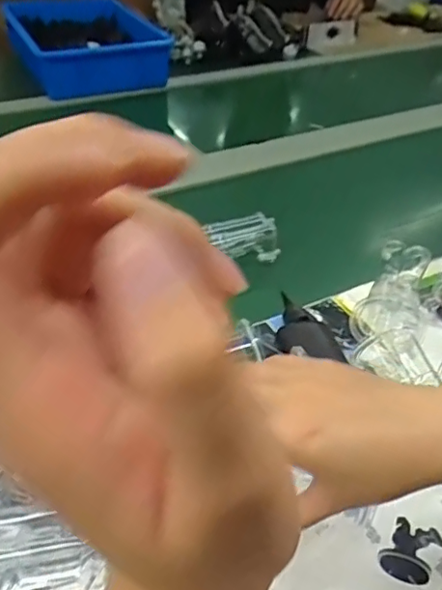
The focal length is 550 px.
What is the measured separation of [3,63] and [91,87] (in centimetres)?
67.7

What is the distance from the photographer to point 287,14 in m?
1.447

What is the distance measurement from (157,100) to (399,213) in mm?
630

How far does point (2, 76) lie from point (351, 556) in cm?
164.9

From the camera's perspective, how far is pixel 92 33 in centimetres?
133.1

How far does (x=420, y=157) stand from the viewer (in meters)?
1.084

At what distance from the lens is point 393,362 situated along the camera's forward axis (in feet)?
1.745

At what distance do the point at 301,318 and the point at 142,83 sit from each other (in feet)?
2.503

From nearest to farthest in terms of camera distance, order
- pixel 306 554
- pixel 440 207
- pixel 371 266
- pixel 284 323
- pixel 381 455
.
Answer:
pixel 381 455, pixel 306 554, pixel 284 323, pixel 440 207, pixel 371 266

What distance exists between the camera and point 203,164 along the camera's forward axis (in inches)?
39.30

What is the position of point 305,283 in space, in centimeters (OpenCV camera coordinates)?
(23.5, -3.2, 153.8)

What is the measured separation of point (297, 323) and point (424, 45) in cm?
113.8

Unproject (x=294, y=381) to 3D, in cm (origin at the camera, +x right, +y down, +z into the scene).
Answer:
(4.3, 5.1, 32.4)

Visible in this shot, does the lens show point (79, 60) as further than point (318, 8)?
No

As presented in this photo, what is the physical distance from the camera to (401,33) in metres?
1.461

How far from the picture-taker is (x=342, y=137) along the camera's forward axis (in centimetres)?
97.2

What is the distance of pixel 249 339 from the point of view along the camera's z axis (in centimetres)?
48.9

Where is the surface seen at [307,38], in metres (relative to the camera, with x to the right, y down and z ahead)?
(0.234, -0.697, 1.496)

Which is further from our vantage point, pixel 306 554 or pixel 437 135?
pixel 437 135

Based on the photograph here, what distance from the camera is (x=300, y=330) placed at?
572 mm

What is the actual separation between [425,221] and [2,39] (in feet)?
4.196

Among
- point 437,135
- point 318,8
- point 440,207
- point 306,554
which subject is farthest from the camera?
point 318,8

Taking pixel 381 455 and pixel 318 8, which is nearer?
pixel 381 455
